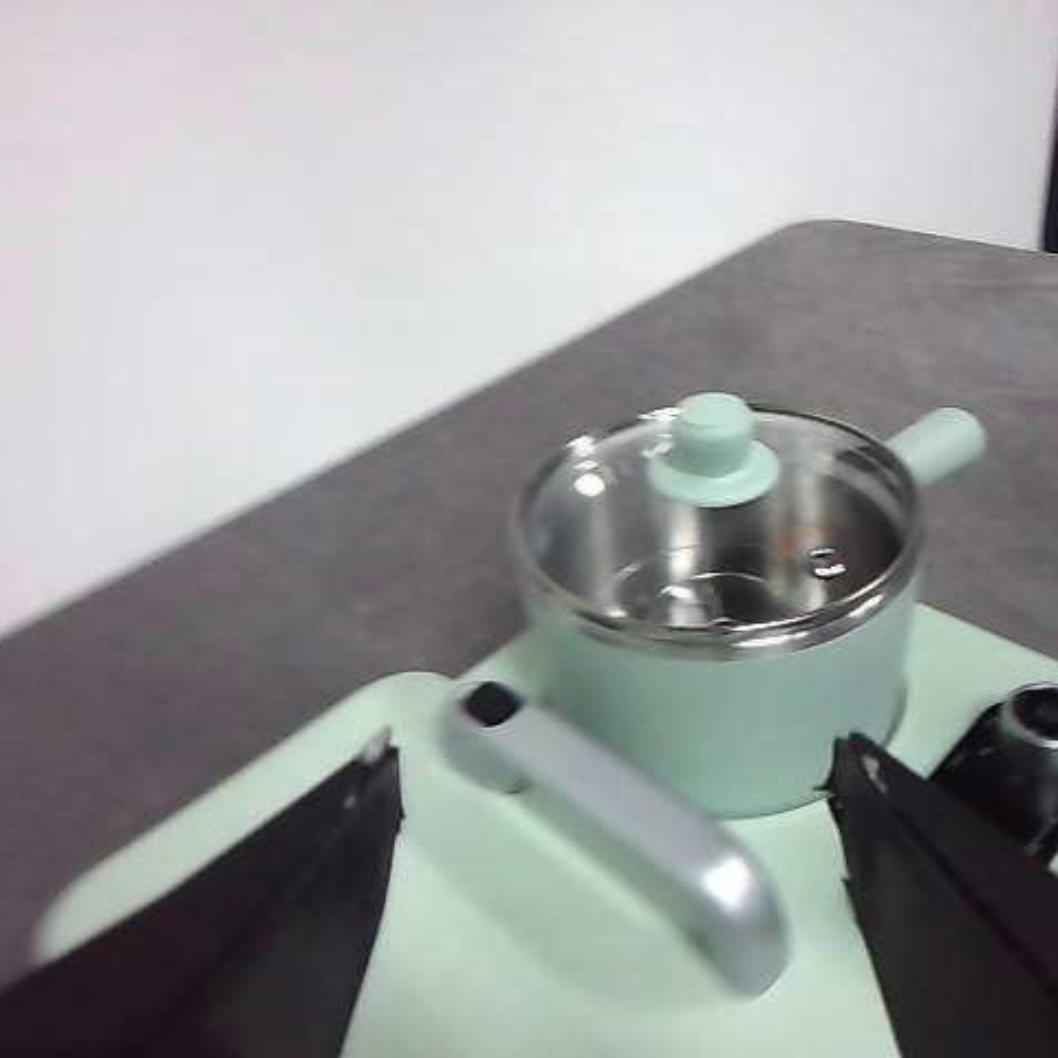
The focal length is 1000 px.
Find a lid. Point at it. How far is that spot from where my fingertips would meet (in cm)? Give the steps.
Where the fingertips would meet: pixel (626, 770), depth ≈ 12.3 cm
Lid: pixel (717, 523), depth ≈ 37.7 cm
Forward = object depth - fingertip depth = 37.7 - 12.3 = 25.4 cm
Right of the fingertips ≈ 3.6 cm
Down from the fingertips ≈ -3.2 cm
Distance = √(forward² + right² + down²) = √(25.4² + 3.6² + (-3.2)²) = 25.9 cm
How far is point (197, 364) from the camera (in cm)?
65.3
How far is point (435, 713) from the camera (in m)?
0.403
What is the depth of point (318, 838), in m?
0.096
